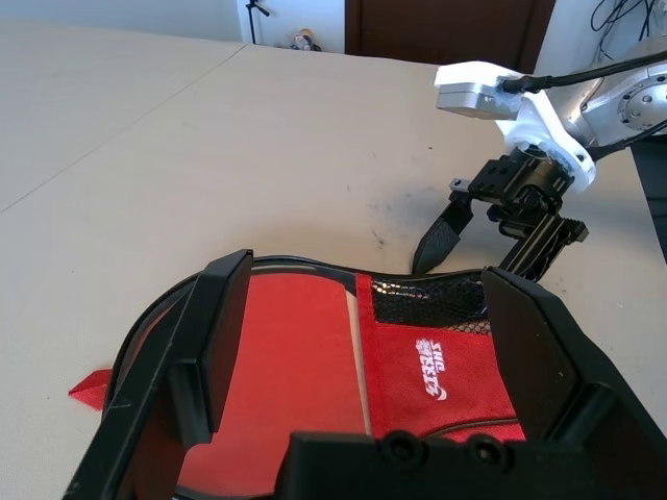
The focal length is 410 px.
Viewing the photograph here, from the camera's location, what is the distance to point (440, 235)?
12.87 inches

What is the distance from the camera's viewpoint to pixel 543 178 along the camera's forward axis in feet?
0.870

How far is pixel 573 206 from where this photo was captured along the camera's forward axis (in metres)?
0.392

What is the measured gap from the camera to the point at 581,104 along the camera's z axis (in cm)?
26.4

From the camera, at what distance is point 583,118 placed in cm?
26.4

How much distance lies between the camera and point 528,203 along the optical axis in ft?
0.882

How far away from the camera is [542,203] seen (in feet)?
0.887

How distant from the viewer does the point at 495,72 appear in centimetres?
24.3

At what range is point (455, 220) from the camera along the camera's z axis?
1.075ft
